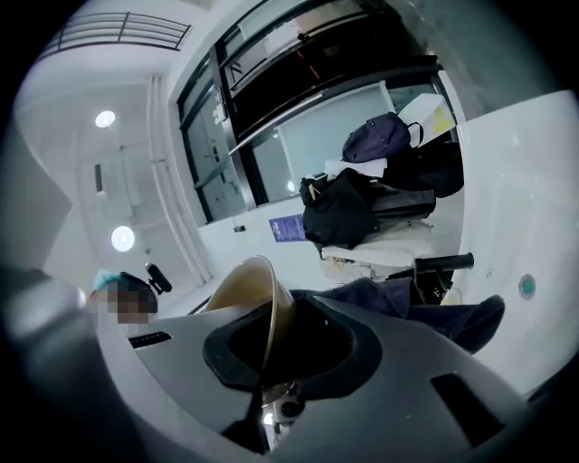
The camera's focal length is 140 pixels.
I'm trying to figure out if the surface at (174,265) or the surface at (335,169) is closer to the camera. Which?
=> surface at (335,169)
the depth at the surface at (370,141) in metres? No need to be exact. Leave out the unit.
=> 0.6
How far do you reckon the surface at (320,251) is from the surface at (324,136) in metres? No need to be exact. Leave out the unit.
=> 1.2
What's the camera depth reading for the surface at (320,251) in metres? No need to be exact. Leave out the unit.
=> 1.1
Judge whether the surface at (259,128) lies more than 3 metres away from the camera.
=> No
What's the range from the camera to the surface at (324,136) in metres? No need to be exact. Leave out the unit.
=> 1.3
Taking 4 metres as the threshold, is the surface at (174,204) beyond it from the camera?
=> No
